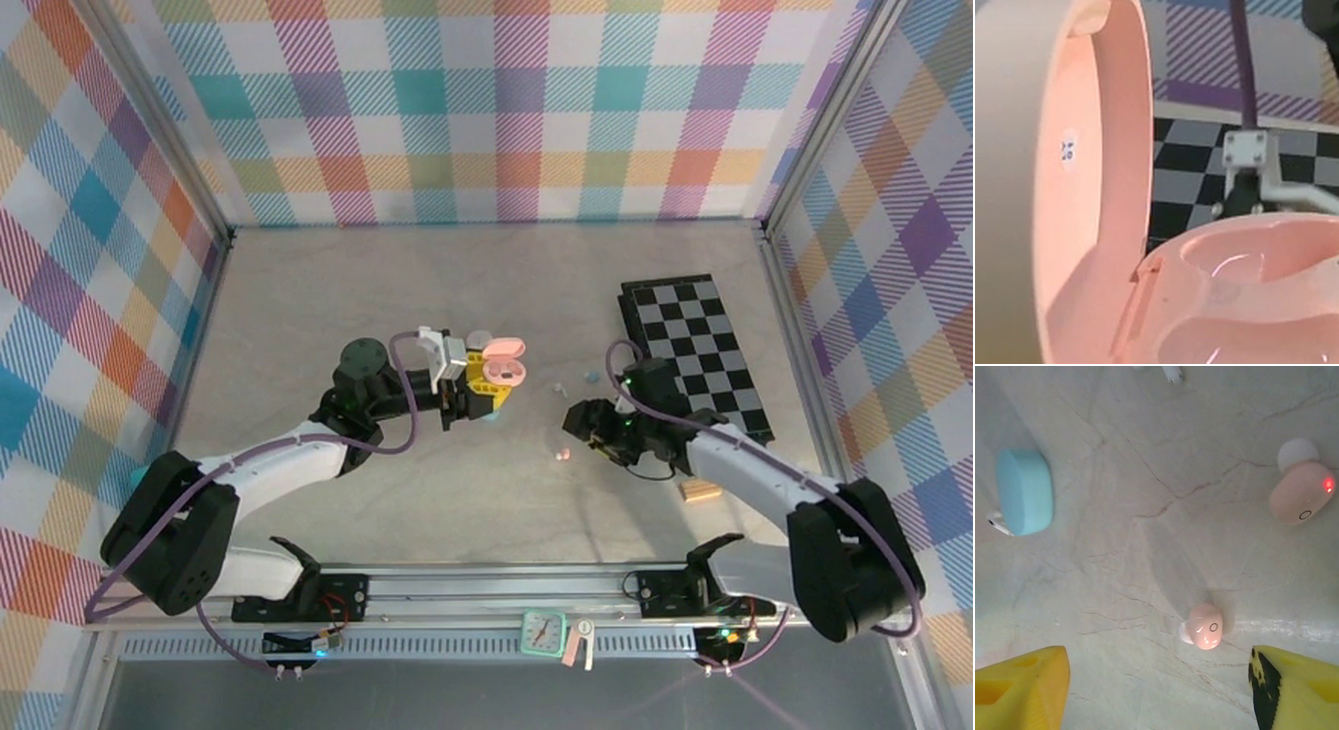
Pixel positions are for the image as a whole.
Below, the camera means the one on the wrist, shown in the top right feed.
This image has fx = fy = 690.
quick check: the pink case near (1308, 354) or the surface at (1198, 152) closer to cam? pink case near (1308, 354)
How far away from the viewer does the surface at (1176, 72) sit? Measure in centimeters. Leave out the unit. 77.5
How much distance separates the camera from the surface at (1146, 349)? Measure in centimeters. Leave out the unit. 6.9
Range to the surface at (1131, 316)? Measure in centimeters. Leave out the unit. 7.7
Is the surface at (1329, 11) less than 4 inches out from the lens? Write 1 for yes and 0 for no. 0
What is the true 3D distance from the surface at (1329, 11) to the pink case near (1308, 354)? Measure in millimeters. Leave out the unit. 189
